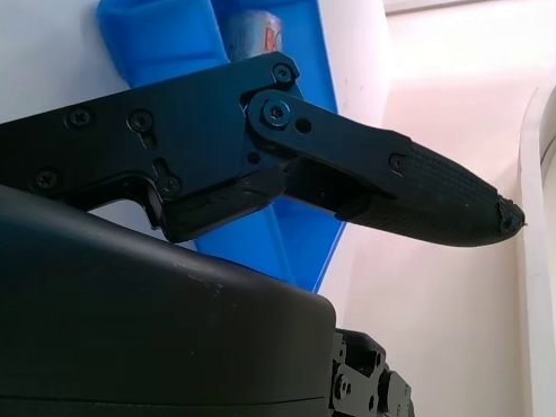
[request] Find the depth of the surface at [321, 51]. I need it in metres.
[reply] It's about 0.338 m away.
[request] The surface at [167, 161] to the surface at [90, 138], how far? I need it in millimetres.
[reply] The distance is about 13 mm.
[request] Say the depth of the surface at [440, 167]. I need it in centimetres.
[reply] The camera is 9.1 cm from the surface at [440, 167].
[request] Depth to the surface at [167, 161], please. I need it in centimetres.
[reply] 7.6 cm.
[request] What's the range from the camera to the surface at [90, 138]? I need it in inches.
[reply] 2.9 in.
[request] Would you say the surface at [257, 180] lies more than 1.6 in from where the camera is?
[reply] Yes.
